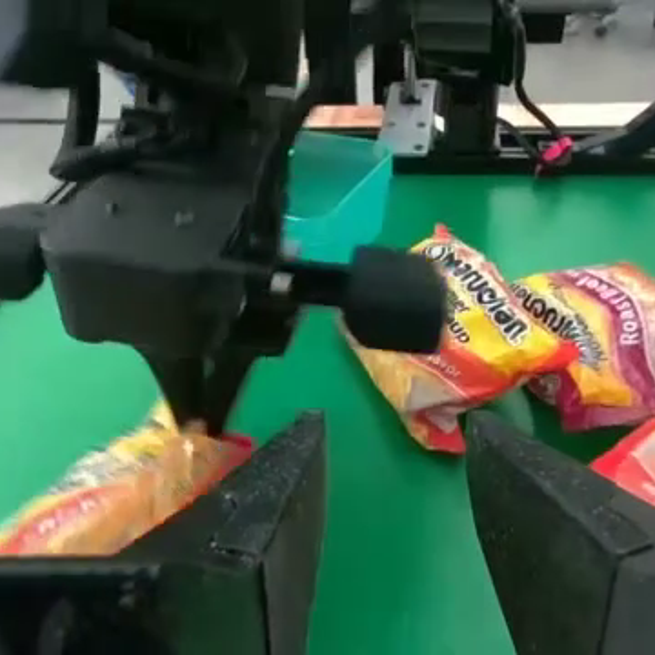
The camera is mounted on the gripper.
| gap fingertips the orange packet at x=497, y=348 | 19.2 cm |
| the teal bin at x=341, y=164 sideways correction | Left 1.4 cm |
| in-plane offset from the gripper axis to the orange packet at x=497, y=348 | Right 6.5 cm / down 5.1 cm |
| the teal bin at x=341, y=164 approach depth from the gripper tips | 41.7 cm |
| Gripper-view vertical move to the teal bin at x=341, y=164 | Up |
